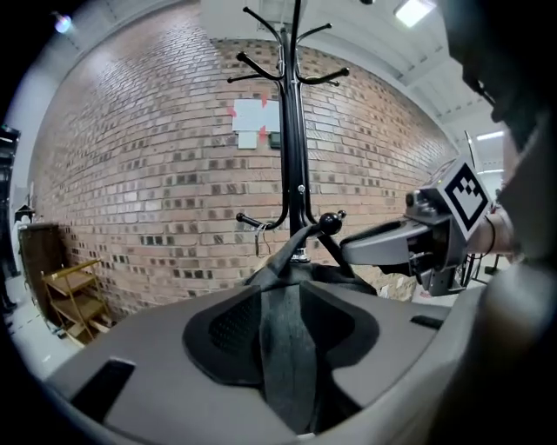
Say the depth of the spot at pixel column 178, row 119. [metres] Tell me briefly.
Measured from the camera, the spot at pixel column 178, row 119 is 0.486 metres away.
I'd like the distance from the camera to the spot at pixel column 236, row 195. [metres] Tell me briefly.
The range from the camera to the spot at pixel column 236, row 195 is 0.583 metres.
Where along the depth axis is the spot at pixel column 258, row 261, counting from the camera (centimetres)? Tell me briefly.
The spot at pixel column 258, row 261 sits 62.7 centimetres from the camera.
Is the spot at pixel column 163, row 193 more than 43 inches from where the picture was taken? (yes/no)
no
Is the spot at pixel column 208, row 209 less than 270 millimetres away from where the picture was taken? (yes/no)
no
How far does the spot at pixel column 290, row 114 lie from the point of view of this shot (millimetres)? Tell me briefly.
The spot at pixel column 290, row 114 sits 220 millimetres from the camera.
